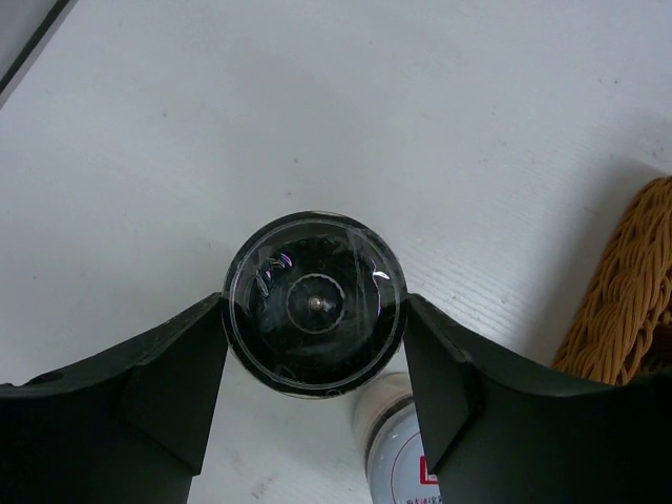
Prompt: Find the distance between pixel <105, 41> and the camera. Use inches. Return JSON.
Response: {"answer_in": 11.5}

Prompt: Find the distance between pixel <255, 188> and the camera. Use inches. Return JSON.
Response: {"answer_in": 10.9}

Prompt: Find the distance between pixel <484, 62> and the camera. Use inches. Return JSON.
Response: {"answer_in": 11.6}

